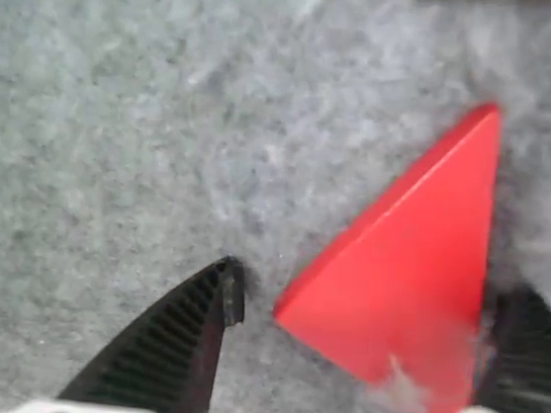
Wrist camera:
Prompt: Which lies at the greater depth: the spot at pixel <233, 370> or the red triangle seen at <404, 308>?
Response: The spot at pixel <233, 370> is farther.

